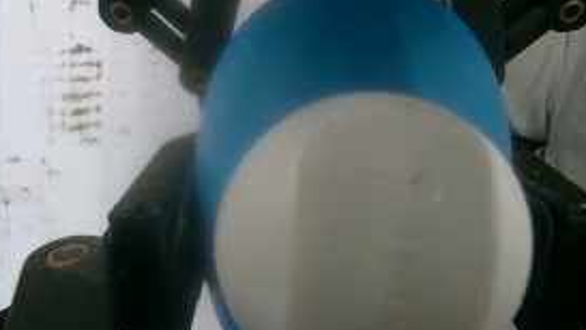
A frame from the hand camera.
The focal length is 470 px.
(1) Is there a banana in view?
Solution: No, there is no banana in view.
(2) I need to know which of the surface at (402,67) and the surface at (535,131) is farther from the camera.
Solution: The surface at (535,131)
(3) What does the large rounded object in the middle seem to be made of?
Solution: It seems to be made of smooth plastic.
(4) Estimate the camera's range to the white cap at pixel (370,236).
Solution: 6.0 cm
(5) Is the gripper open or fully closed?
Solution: Open, with an object between its fingers
